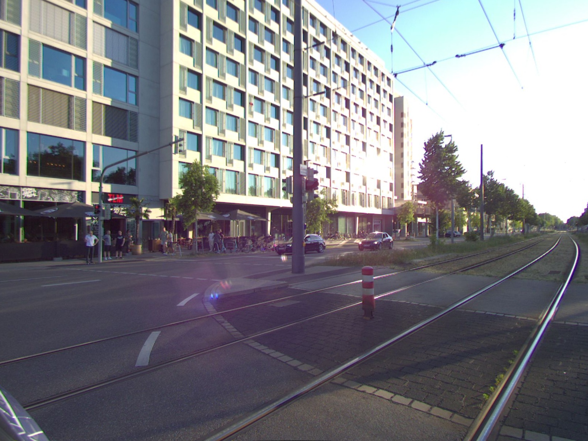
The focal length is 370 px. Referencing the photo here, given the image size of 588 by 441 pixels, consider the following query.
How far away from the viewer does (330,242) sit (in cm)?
4918

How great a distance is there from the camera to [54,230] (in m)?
66.8

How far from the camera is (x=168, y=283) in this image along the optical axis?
10700 millimetres

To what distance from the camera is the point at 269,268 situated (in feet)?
49.7

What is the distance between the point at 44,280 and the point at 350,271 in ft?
33.5

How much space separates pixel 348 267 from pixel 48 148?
77.3 metres

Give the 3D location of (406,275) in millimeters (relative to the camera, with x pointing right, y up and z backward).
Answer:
(3558, -1688, -11593)

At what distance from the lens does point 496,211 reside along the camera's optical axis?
4015 centimetres

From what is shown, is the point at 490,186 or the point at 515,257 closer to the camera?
the point at 515,257

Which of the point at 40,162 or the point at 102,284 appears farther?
the point at 40,162

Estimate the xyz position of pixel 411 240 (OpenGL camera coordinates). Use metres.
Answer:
(19.65, -3.16, -60.89)

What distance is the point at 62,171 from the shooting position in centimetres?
7325

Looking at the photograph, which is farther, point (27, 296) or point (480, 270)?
point (480, 270)

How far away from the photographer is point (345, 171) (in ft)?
185

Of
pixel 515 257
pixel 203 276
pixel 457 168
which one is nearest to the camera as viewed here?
pixel 203 276

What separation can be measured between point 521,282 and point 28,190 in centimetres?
2918

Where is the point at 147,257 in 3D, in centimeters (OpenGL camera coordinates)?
(-986, -240, -2472)

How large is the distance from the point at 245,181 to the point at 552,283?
32.1 meters

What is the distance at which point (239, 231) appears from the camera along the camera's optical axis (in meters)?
41.2

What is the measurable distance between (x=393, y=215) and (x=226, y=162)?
43216 millimetres

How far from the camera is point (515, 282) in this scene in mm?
9921

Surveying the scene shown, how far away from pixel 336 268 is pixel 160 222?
76.8 ft

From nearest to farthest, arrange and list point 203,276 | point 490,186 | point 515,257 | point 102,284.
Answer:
point 102,284
point 203,276
point 515,257
point 490,186
